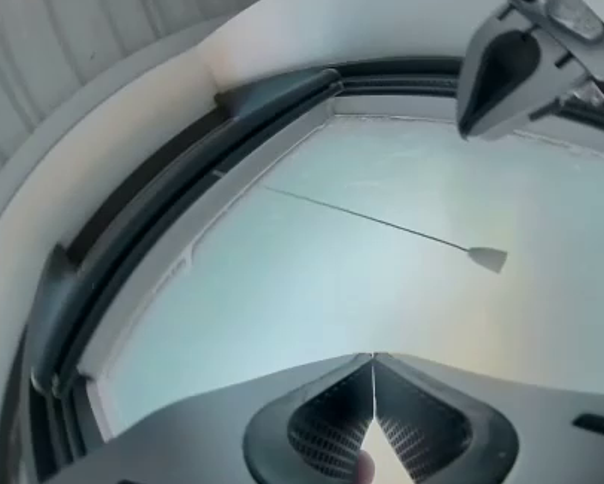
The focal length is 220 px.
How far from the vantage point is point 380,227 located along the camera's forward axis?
0.842 feet

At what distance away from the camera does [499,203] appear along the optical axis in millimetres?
203

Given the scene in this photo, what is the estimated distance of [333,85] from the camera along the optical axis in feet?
1.54

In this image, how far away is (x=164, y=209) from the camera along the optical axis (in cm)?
33.6

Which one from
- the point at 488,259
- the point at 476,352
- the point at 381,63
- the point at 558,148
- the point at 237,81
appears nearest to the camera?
the point at 476,352

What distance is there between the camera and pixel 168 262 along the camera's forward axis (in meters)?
0.38

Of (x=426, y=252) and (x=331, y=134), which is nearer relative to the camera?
(x=426, y=252)

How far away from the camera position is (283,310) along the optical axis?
24.1 cm

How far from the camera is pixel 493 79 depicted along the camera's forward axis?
0.10m

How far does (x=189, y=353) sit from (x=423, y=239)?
307mm

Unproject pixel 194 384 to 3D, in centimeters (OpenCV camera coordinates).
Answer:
(-12.9, 15.5, 23.0)

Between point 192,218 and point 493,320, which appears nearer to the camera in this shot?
point 493,320

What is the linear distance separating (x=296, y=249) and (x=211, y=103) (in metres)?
1.03

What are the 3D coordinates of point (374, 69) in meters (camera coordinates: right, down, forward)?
(0.138, -0.396, 0.422)

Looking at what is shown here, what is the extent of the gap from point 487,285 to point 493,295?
0.01 meters

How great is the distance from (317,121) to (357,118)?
3.80 inches

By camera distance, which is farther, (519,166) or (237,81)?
(237,81)

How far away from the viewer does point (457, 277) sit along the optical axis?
177 mm

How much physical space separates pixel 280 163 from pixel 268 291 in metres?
0.30

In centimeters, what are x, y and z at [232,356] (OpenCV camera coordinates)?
(-7.9, 12.0, 23.2)

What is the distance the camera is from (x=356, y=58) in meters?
0.47

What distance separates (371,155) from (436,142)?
0.12m

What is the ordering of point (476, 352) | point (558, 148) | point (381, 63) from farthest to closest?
point (381, 63) > point (558, 148) > point (476, 352)
